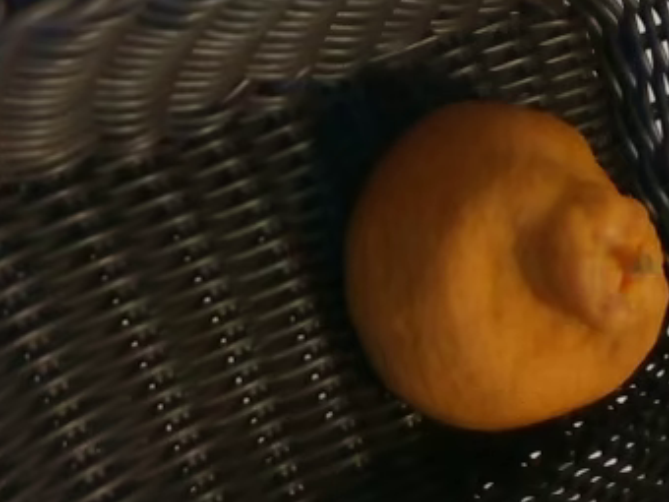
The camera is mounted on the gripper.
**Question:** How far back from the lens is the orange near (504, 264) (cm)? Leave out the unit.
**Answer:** 18.0

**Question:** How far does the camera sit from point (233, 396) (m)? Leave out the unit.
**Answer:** 0.194

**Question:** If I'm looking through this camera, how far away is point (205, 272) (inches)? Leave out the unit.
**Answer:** 7.5

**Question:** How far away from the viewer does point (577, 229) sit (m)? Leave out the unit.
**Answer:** 0.176

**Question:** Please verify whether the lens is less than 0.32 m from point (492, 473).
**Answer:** Yes.

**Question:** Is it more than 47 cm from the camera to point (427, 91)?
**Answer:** No.

